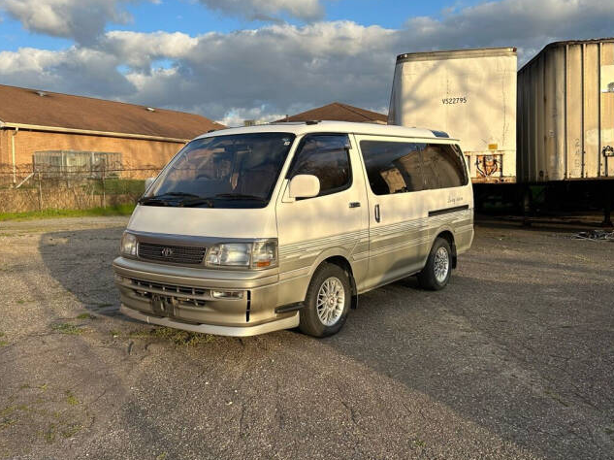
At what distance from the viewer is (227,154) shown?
503cm

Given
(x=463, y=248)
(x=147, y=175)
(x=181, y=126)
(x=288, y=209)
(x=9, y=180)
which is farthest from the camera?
(x=181, y=126)

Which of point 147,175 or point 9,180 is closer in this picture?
point 9,180

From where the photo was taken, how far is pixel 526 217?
13.8m

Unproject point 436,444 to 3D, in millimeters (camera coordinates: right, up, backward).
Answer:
(755, -1257, -3048)

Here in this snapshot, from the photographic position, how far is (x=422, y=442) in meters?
3.08

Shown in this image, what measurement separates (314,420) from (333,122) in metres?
3.05

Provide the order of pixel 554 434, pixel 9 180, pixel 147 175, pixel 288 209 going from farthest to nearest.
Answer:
1. pixel 147 175
2. pixel 9 180
3. pixel 288 209
4. pixel 554 434

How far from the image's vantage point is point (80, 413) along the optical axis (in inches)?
137

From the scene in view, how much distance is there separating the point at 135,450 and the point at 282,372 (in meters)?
1.40

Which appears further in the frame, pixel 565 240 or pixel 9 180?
pixel 9 180

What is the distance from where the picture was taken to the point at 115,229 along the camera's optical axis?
14.7m

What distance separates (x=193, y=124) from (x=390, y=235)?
3566 cm

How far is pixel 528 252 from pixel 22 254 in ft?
32.1

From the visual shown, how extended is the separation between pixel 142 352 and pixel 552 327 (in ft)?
13.2

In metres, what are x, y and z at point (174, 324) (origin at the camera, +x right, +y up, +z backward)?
(-1.12, -0.80, -4.34)

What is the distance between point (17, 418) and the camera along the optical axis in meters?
3.41

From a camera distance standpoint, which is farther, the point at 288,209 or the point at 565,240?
the point at 565,240

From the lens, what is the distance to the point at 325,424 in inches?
130

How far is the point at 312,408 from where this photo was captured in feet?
11.6

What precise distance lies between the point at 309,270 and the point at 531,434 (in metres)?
2.12

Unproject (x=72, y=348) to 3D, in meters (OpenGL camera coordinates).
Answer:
(-2.17, -1.10, -4.76)

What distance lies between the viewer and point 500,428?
3226 millimetres
